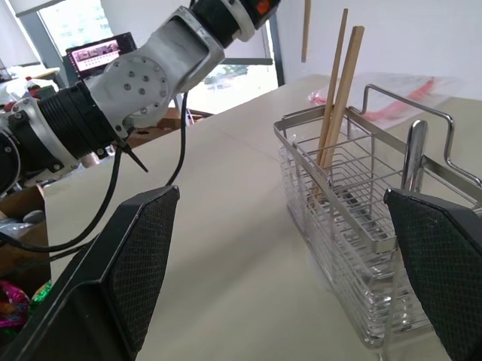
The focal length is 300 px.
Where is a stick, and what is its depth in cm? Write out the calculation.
Pixel: (357, 33)
Opposite edges: (325, 167), (359, 26)
Span in pixels = √((359 − 325)² + (167 − 26)²) = 145 px
Real span ≈ 14.4 cm
Distance = focal length × real span / span in pixels = 300 × 14.4 / 145 = 29.8 cm
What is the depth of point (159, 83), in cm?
24.5
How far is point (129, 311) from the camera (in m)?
0.064
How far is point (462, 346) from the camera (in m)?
0.066
